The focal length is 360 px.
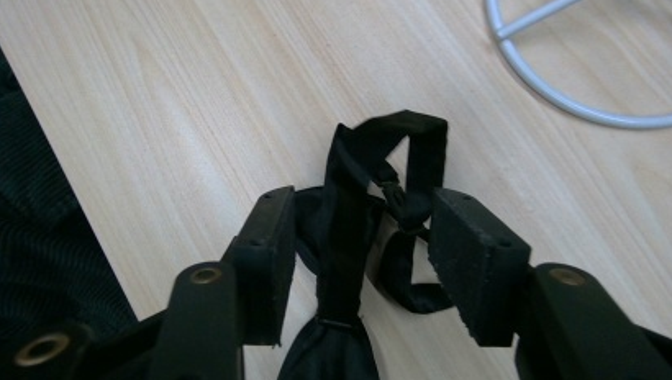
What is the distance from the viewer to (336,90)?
180 millimetres

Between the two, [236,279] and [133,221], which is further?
[133,221]

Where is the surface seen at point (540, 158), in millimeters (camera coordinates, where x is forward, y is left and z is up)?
(169, -97, 15)

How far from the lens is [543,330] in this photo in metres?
0.06

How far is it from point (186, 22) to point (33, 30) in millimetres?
89

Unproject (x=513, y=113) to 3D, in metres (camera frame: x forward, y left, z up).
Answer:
(0.172, -0.086, 0.037)

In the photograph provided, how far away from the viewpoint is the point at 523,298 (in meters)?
0.07

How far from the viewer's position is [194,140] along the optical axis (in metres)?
0.18

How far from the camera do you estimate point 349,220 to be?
0.451 ft

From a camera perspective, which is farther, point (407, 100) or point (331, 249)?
point (407, 100)

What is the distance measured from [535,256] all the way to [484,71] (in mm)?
92

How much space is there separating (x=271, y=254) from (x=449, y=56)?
0.492ft

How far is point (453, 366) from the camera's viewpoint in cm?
16.2

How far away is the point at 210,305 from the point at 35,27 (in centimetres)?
23.1

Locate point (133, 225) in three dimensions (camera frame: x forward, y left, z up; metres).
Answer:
(0.180, 0.104, -0.018)

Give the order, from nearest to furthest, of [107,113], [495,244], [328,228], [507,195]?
[495,244]
[328,228]
[507,195]
[107,113]

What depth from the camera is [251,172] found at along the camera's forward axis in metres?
0.18

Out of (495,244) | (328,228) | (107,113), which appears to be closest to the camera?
(495,244)

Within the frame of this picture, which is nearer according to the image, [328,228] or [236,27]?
[328,228]

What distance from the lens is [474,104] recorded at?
175 millimetres

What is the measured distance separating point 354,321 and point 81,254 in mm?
164

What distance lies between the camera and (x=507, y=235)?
7.4 cm

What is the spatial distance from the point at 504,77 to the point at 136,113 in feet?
0.62
